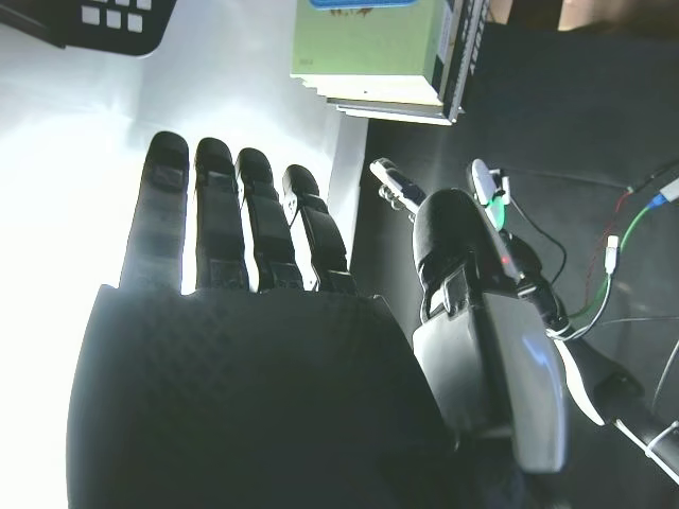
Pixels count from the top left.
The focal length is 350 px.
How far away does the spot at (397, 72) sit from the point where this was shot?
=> Maybe 36.1 centimeters.
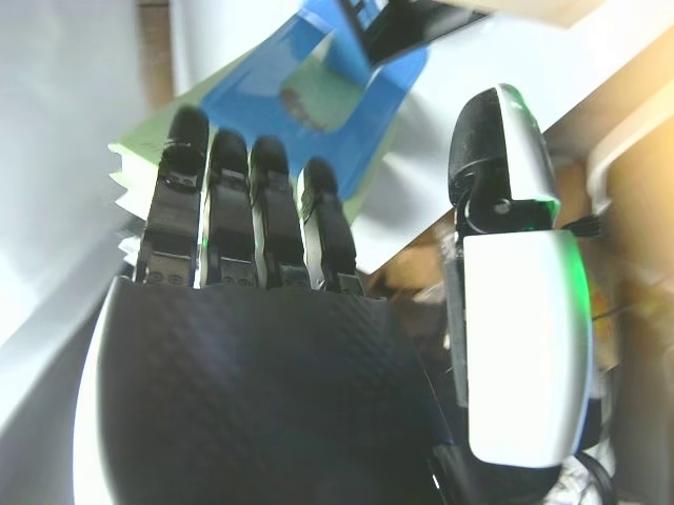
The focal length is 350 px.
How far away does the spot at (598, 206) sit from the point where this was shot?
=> Maybe 83.2 centimeters.
